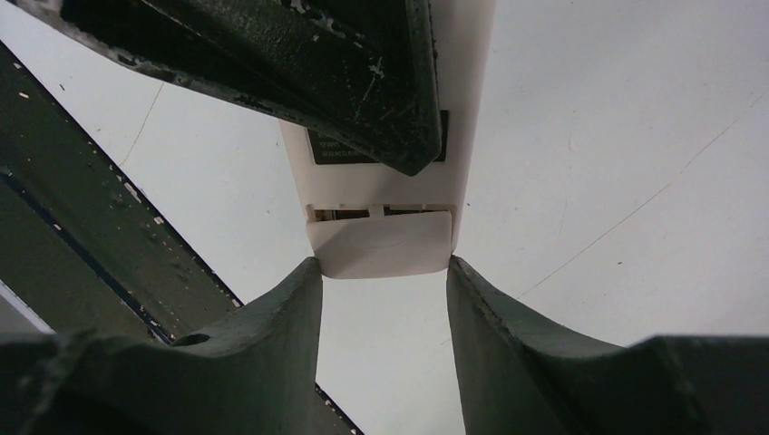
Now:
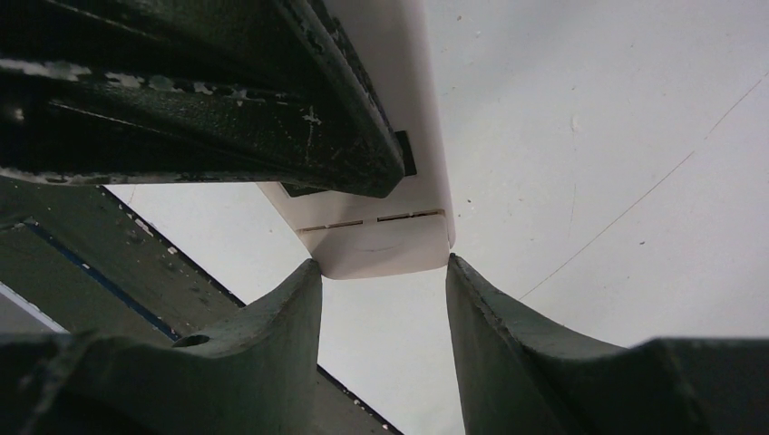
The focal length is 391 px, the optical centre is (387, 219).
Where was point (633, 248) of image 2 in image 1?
[612, 267]
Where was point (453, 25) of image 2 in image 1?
hidden
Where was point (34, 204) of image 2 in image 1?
[11, 152]
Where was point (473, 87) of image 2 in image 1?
[486, 97]
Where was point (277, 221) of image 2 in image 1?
[276, 202]
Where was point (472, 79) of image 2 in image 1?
[485, 89]
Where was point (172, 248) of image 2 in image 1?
[159, 218]
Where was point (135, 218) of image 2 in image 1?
[125, 182]
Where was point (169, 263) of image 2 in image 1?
[152, 233]
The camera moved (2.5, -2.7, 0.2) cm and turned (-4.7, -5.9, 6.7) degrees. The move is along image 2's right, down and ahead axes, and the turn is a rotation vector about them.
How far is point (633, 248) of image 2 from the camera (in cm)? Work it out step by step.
Match in image 1: (612, 267)
Lens distortion: small
With the camera's turn undone = (612, 267) rotated by (4.7, 5.9, -6.7) degrees = (671, 206)
Disparity in y = 206 - 248 = -42 px
Pixels from centre = 206 - 219 = -13 px
Depth = (focal length · move down - pixels from centre · move ahead) / disparity = (391 · (-2.7) - (-13) · 0.2) / (-42) = (-1055.7 - (-2.6)) / (-42) = -1053.1 / (-42) = 25.1 cm
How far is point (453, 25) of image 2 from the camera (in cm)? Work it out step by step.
Match in image 1: hidden, so can't triangulate
Depth by eye ≈ 21.6 cm
